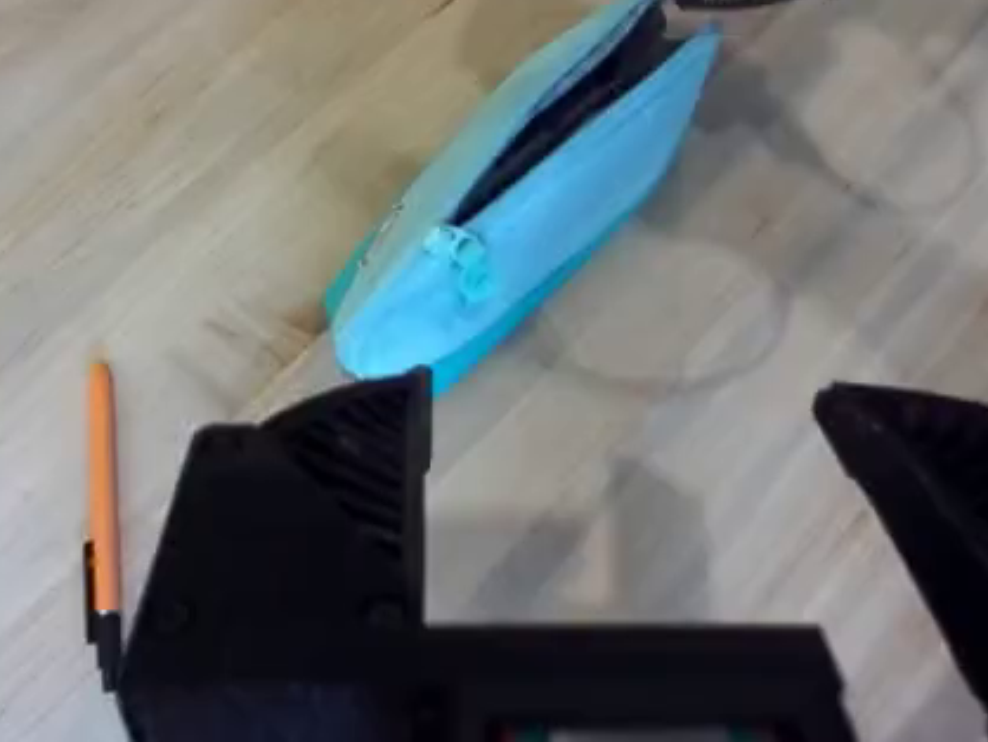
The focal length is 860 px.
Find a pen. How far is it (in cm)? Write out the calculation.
Location: (100, 549)
Endpoints: (96, 362), (105, 688)
Apparent size = √((105 − 96)² + (688 − 362)²) = 326 px
Physical size ≈ 14.5 cm
Depth = focal length × physical size ÷ apparent size = 860 × 14.5 ÷ 326 = 38.3 cm
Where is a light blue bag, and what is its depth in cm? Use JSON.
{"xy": [559, 159], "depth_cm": 37.0}
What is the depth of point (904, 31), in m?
0.503
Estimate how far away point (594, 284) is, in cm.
44.4
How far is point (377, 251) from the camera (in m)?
0.382
